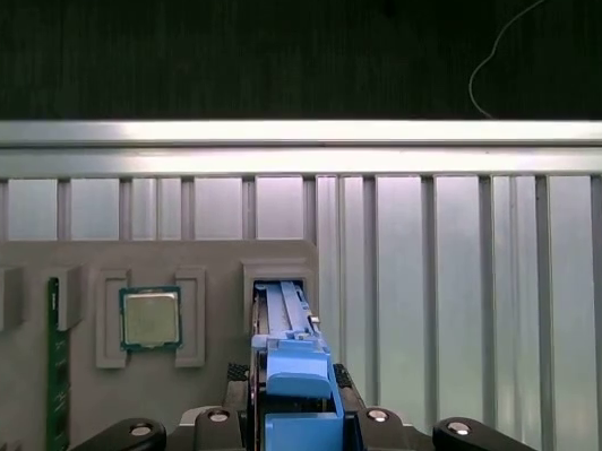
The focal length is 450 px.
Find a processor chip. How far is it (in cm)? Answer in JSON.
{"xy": [149, 319], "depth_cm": 26.5}
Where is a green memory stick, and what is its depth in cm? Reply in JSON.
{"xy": [53, 363], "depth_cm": 25.5}
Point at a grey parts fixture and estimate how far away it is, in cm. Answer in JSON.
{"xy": [207, 257], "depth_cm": 28.0}
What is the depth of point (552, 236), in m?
0.302
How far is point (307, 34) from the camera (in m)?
1.121
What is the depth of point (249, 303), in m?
0.260
